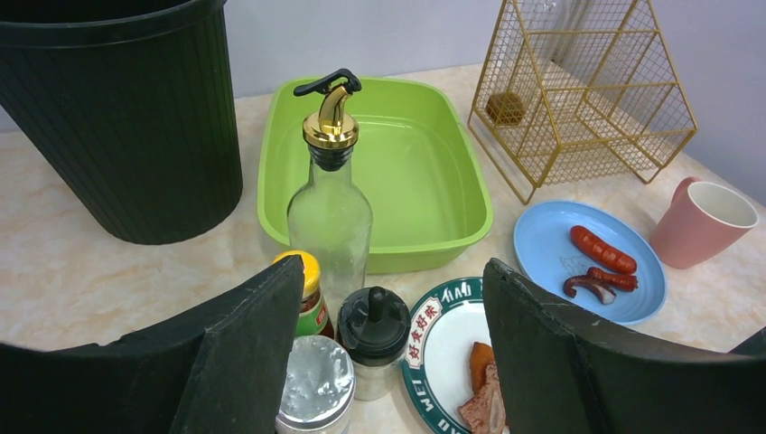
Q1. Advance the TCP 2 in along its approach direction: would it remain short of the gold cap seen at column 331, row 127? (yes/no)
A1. yes

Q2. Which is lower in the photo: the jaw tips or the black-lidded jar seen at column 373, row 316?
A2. the black-lidded jar seen at column 373, row 316

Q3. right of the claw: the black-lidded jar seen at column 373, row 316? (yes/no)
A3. no

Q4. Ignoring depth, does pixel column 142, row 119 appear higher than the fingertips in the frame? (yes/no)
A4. yes

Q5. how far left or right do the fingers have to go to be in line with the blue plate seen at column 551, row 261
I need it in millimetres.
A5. 218 mm right

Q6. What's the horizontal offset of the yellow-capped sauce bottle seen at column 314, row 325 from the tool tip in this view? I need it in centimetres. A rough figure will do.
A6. 5 cm left

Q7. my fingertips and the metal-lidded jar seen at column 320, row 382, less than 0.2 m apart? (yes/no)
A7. yes

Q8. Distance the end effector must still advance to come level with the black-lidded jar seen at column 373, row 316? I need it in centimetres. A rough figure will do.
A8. about 6 cm

